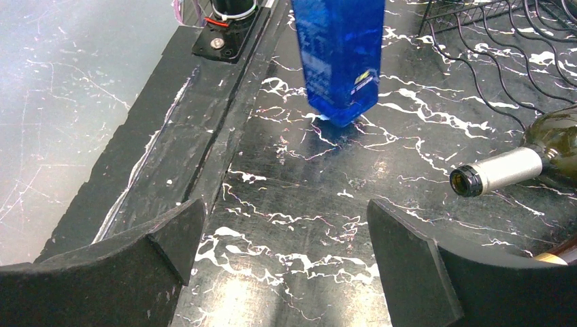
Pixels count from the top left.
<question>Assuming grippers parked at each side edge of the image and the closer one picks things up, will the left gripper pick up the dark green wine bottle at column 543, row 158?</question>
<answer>No</answer>
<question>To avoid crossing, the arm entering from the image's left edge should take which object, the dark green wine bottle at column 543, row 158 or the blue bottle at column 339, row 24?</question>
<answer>The blue bottle</answer>
